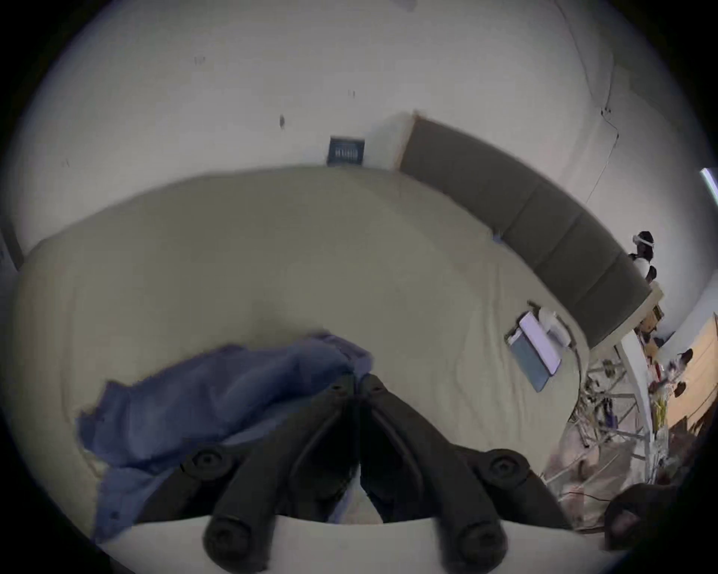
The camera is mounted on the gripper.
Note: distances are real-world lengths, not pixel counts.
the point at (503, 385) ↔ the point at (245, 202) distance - 644 millimetres.
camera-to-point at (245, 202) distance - 436 millimetres.
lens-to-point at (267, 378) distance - 182 millimetres.
